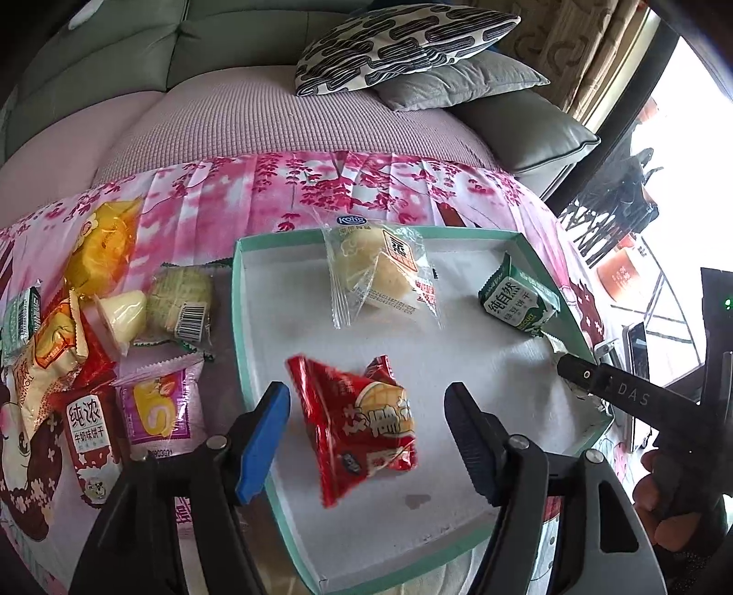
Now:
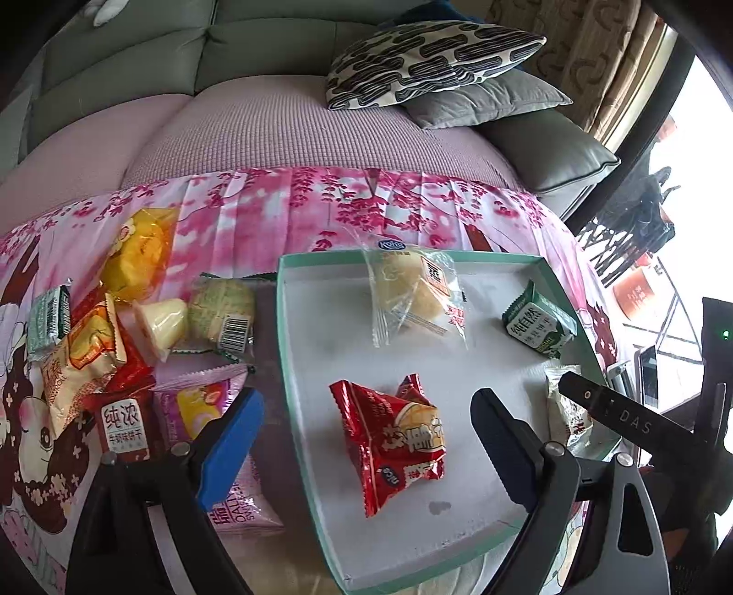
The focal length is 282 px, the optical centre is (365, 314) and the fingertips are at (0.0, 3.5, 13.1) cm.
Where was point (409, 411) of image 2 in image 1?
[372, 390]
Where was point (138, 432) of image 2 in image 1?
[100, 429]
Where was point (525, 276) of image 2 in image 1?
[501, 251]
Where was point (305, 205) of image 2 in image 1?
[268, 189]
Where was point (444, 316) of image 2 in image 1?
[412, 293]
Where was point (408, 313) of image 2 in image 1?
[371, 290]
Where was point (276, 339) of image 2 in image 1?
[230, 324]
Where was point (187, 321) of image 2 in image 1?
[145, 312]
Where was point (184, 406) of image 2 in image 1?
[140, 399]
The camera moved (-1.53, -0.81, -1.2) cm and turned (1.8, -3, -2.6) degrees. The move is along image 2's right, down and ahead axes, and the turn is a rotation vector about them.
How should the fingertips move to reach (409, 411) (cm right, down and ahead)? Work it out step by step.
Match in image 1: (372, 390)
Lens distortion: too large to triangulate
Depth by eye ~ 13.1 cm
Right of the camera ~ 2.2 cm
Down from the camera ~ 4.7 cm
Offset = (right, down, depth) - fingertips = (2.2, 4.7, 13.1) - (0.0, 3.5, 13.1) = (2.2, 1.2, 0.0) cm
Would the fingertips close on that exact spot? maybe
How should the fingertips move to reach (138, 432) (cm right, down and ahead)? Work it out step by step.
Match in image 1: (100, 429)
Lens distortion: too large to triangulate
Depth by eye ~ 11.3 cm
Right of the camera ~ -13.2 cm
Down from the camera ~ 6.8 cm
Offset = (right, down, depth) - fingertips = (-13.2, 6.8, 11.3) - (0.0, 3.5, 13.1) = (-13.2, 3.3, -1.8) cm
Would the fingertips close on that exact spot? no
